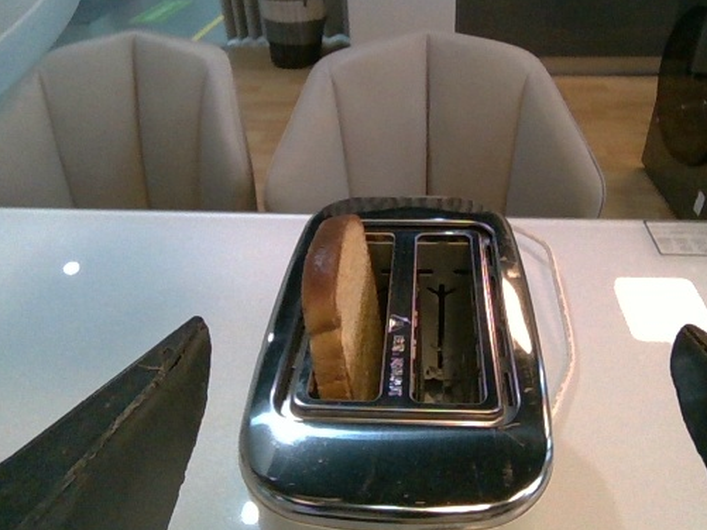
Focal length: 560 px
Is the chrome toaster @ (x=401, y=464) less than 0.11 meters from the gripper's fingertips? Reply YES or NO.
NO
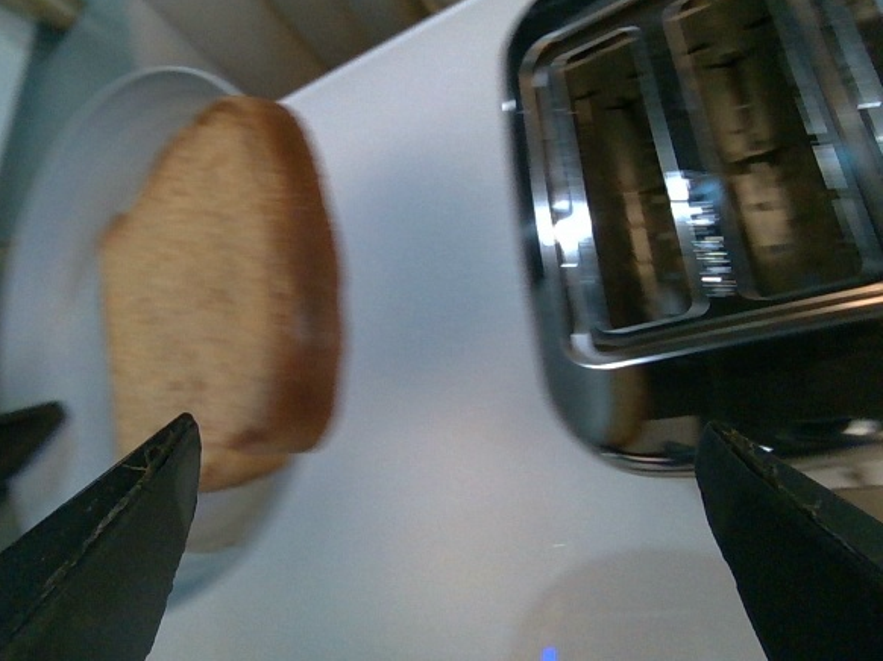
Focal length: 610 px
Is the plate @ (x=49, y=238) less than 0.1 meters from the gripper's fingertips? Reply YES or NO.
NO
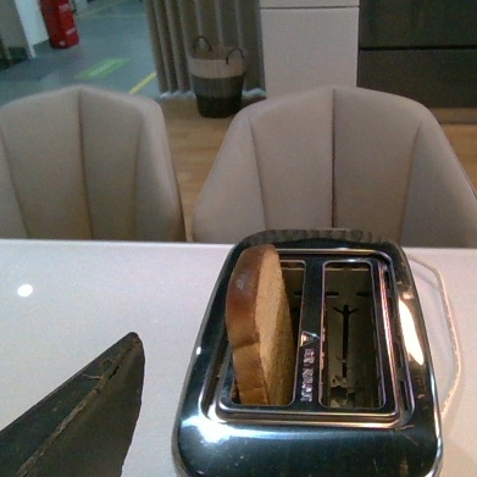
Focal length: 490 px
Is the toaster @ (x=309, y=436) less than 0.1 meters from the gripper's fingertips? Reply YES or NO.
NO
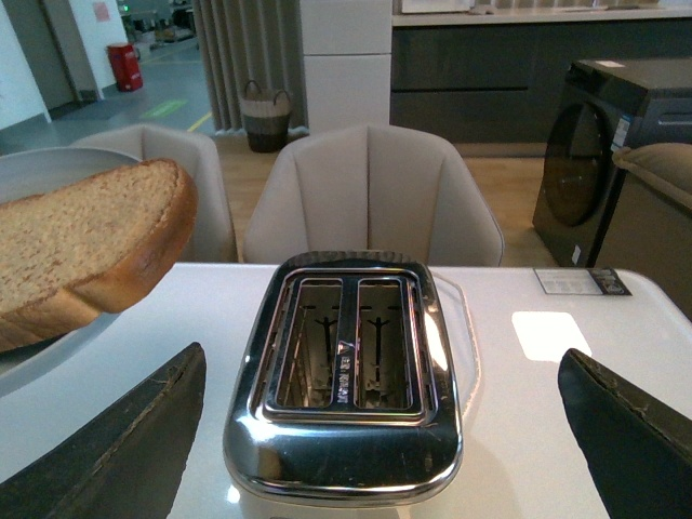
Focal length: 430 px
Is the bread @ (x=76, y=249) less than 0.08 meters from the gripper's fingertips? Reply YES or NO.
NO
